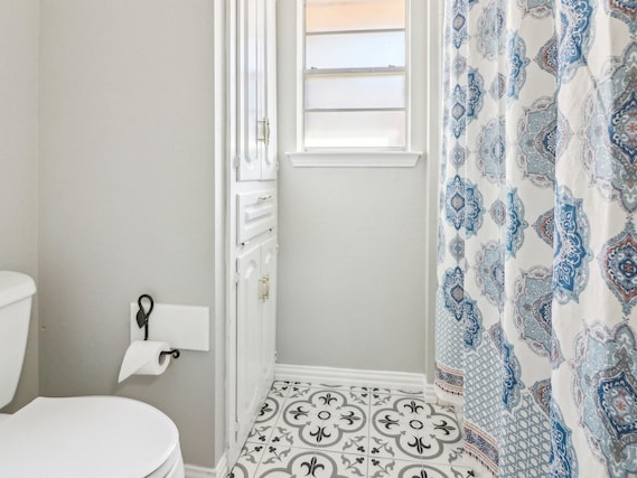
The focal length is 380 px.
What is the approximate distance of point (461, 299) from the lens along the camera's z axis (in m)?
1.26

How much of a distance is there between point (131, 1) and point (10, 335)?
42.7 inches

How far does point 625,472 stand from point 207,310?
1103 millimetres

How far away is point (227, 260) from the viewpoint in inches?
51.3

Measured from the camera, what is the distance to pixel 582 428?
494 mm

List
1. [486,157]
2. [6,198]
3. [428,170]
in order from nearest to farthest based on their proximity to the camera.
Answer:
[486,157], [6,198], [428,170]

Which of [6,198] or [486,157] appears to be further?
[6,198]

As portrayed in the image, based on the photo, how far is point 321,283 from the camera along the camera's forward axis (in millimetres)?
2039

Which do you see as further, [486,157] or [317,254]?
[317,254]

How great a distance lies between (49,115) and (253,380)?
1.25 m

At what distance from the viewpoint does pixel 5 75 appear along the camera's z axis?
1.21 metres

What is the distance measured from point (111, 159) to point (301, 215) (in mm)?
956

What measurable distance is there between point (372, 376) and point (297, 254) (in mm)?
766

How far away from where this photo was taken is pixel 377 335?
201 centimetres

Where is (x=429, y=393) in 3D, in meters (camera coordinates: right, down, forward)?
(0.55, 0.77, 1.87)

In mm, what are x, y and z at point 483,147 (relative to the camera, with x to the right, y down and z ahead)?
(449, -250, 1019)

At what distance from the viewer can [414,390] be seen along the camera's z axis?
1961mm

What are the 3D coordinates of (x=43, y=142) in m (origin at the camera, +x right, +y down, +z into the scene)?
(-0.95, -0.33, 1.33)

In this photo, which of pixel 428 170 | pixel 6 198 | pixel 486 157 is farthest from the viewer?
pixel 428 170

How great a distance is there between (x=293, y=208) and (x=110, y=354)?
1.06 meters

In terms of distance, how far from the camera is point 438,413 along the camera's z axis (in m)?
1.76

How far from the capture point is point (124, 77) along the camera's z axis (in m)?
1.27

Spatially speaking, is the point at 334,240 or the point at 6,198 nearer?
the point at 6,198
